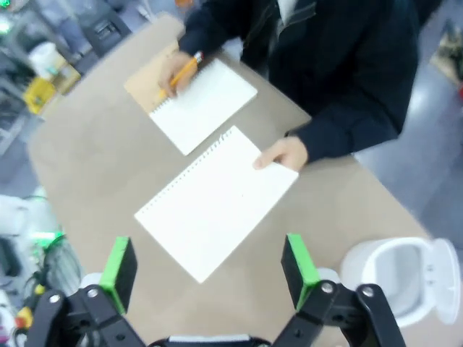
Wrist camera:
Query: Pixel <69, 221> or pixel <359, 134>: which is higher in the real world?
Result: pixel <359, 134>
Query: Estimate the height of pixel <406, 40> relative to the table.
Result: 19.8 centimeters
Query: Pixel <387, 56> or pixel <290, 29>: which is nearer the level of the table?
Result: pixel <290, 29>
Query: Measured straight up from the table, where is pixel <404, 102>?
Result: 8.7 centimeters
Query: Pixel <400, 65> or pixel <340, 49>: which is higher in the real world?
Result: pixel <400, 65>
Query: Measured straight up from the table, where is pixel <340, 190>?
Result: 0.0 centimeters
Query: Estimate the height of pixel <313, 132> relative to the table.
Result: 6.5 centimeters
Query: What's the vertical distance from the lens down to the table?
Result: 49.3 centimeters
